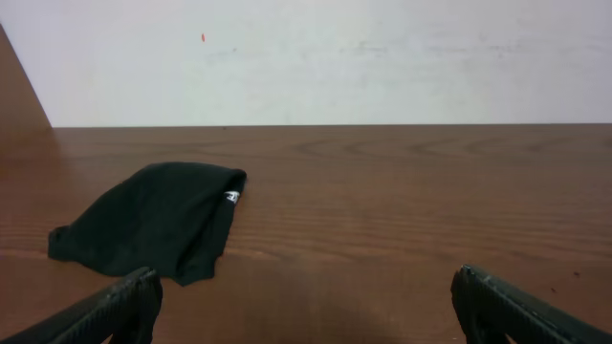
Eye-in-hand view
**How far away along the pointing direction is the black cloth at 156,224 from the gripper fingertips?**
19.9 centimetres along the approach axis.

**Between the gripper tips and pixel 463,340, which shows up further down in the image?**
Pixel 463,340 is further down in the image.

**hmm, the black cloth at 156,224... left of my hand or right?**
Hmm, left.

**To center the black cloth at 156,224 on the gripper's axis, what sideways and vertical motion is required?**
You'd move 16.0 centimetres to the left and 12.0 centimetres down.

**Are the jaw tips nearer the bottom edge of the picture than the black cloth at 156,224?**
Yes.

